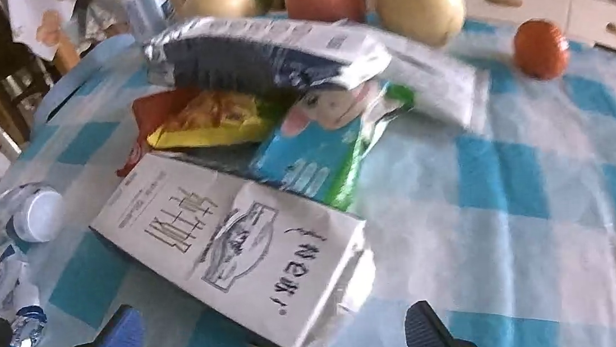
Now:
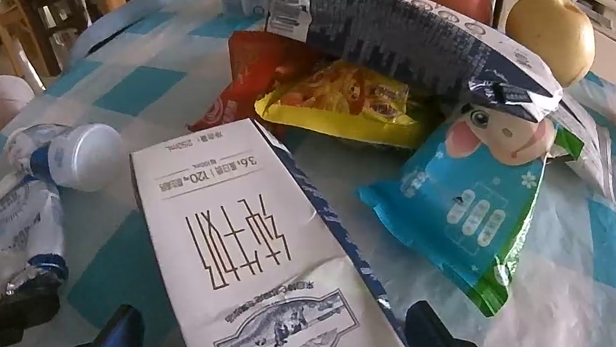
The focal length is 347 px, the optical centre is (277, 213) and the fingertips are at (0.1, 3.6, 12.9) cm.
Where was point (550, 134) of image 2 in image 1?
[373, 94]
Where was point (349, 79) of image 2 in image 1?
[209, 102]
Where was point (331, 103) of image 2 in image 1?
[199, 123]
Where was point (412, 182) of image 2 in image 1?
[257, 163]
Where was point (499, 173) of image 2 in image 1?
[325, 139]
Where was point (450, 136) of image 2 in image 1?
[285, 122]
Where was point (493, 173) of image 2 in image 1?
[321, 140]
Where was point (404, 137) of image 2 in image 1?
[257, 133]
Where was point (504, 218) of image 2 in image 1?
[328, 173]
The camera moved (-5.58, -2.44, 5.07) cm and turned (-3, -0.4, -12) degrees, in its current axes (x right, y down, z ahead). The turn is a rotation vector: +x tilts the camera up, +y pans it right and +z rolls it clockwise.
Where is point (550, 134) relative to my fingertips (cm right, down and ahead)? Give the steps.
In image 1: (373, 94)
Lens distortion: too large to triangulate
Estimated depth ≈ 11.4 cm
Right of the camera ≈ 12.0 cm
Down from the camera ≈ -3.5 cm
Offset = (right, down, depth) − fingertips = (12.0, -3.5, 11.4) − (0.1, 3.6, 12.9) = (11.9, -7.1, -1.5) cm
Between the fingers? no
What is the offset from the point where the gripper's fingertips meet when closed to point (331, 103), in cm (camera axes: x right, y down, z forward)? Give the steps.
In image 1: (199, 123)
Lens distortion: small
Without the rotation = (199, 123) rotated by (3, 0.4, 12) degrees = (223, 89)
Disparity in x = 223 − 331 = -108 px
Pixels from centre = 223 − 277 = -54 px
Depth = (focal length × move right − pixels from centre × move ahead) ÷ disparity = (347 × (-5.58) − (-54) × 5.07) ÷ (-108) = (-1936.26 − (-273.78)) ÷ (-108) = -1662.48 ÷ (-108) = 15.4 cm
Right of the camera ≈ 2.5 cm
Down from the camera ≈ -5.1 cm
Offset = (right, down, depth) − fingertips = (2.5, -5.1, 15.4) − (0.1, 3.6, 12.9) = (2.4, -8.7, 2.5) cm
Between the fingers? no
